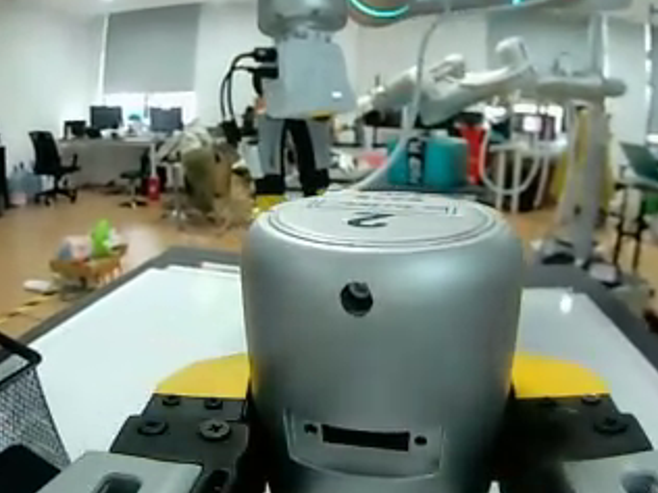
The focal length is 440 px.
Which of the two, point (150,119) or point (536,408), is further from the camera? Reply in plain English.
My answer is point (150,119).
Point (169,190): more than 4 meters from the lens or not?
Yep.
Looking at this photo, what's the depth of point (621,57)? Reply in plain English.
3.52 meters, roughly.
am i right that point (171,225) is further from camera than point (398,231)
Yep.
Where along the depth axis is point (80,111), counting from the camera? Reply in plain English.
4.83 meters.
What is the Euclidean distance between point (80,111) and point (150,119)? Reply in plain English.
I'd say 1.08 meters.
